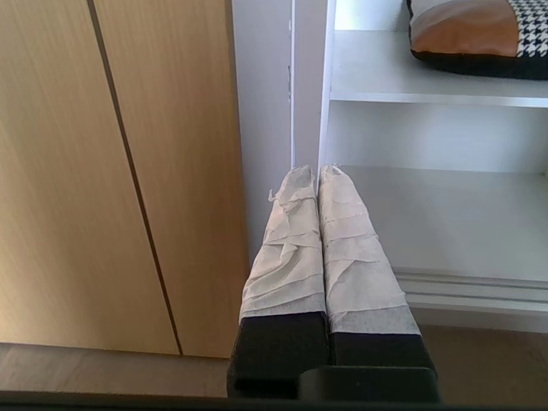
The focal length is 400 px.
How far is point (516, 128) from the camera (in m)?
1.244
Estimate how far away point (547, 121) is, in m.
1.214
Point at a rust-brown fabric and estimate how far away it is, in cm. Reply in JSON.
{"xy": [469, 26], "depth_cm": 76.4}
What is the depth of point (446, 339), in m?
0.950
